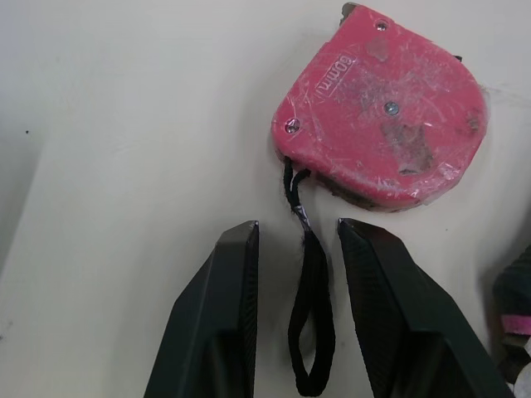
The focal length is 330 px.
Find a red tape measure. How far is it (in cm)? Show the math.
Position in the image: (382, 115)
Opposite edges: (303, 69), (470, 162)
Apparent size = √((470 - 303)² + (162 - 69)²) = 191 px
Real size ≈ 5.7 cm
Distance from the camera = focal length · real size / apparent size = 330 · 5.7 / 191 = 9.8 cm
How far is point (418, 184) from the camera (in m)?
0.093
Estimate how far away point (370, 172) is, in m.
0.093
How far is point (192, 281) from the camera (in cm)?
7.1
